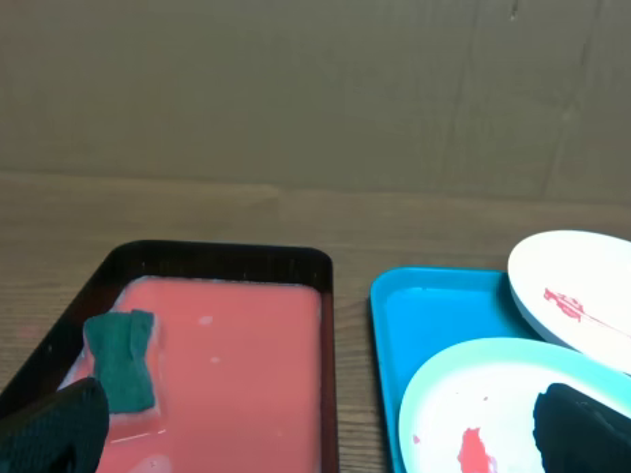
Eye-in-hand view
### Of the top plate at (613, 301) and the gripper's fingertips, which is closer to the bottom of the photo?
The gripper's fingertips.

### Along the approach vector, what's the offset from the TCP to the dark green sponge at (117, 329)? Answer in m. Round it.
Roughly 0.18 metres.

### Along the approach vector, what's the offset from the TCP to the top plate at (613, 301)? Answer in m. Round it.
Roughly 0.27 metres.

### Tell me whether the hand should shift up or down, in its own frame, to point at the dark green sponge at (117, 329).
Down.

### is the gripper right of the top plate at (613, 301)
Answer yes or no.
No.

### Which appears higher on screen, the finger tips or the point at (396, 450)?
The finger tips.

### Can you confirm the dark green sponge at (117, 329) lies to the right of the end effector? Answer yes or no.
No.

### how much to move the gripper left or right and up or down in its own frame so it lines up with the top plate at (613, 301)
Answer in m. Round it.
Right by 0.27 metres, down by 0.15 metres.

